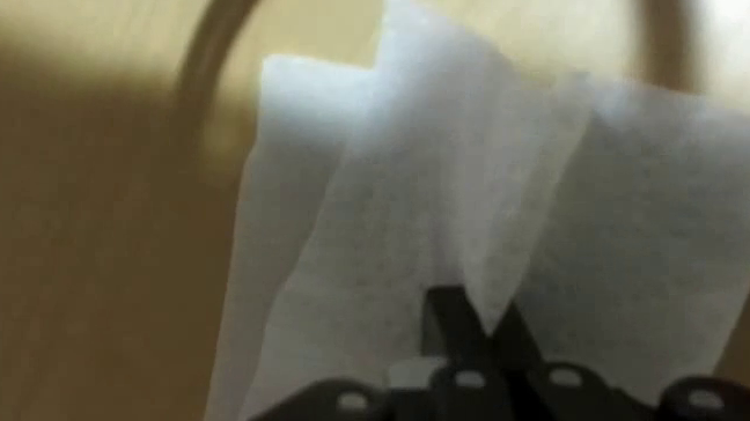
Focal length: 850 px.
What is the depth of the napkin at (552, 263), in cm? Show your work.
Physical size: about 10.8 cm
Edge pixels: (238, 206), (746, 298)
Size in pixels = sqrt((746 - 238)^2 + (298 - 206)^2) = 516 px
Distance = focal length * physical size / size in pixels = 850 * 10.8 / 516 = 17.8 cm
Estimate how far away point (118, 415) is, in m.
0.237
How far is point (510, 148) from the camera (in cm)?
16.7
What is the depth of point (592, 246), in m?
0.167
